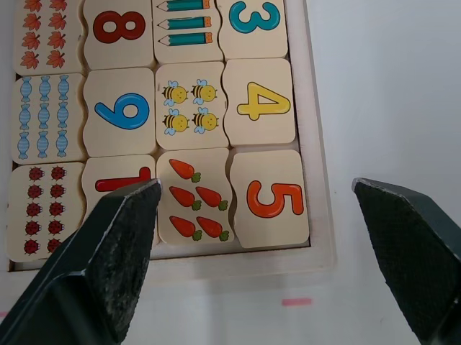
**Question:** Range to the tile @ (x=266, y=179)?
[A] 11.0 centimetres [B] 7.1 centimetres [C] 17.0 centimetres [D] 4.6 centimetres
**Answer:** A

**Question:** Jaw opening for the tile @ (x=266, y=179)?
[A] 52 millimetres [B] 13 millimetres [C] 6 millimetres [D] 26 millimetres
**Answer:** D

